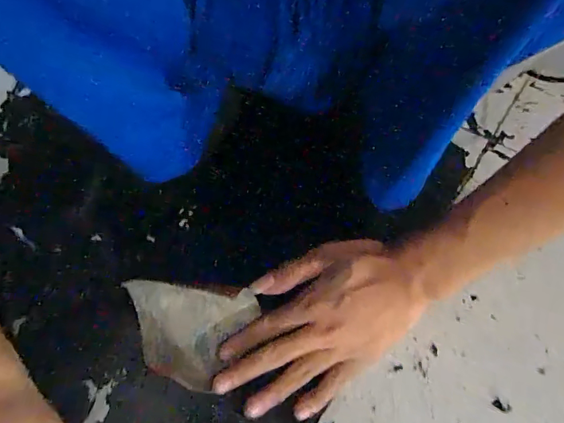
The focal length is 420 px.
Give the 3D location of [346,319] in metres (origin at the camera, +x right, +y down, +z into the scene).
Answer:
(0.047, 0.079, 0.308)

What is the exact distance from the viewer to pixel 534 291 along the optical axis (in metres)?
0.380

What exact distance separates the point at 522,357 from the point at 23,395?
0.362 meters

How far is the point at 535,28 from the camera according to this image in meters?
0.204

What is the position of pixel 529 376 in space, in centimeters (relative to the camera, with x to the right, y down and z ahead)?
(19.9, 13.3, 33.8)

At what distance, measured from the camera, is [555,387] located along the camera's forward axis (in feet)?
1.085

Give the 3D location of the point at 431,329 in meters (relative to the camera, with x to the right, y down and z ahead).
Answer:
(0.126, 0.099, 0.354)

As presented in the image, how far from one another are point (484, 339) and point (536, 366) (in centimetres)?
4.2

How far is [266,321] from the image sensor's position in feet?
1.081

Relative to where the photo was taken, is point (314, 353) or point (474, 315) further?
point (474, 315)

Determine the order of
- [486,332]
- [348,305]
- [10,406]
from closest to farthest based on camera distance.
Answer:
[10,406]
[348,305]
[486,332]

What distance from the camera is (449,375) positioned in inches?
13.23

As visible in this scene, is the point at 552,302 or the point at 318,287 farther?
the point at 552,302

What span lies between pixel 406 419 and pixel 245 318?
14.4cm

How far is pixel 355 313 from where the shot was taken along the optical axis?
31.2 centimetres

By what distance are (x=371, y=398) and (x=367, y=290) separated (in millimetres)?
87

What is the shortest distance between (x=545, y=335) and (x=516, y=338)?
0.080 ft

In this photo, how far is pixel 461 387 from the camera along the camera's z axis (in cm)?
33.1

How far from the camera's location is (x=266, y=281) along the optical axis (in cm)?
33.2

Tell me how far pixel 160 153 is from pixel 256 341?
6.62 inches

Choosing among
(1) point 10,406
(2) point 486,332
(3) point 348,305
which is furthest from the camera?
(2) point 486,332

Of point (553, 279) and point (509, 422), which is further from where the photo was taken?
point (553, 279)

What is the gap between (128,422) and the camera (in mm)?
314
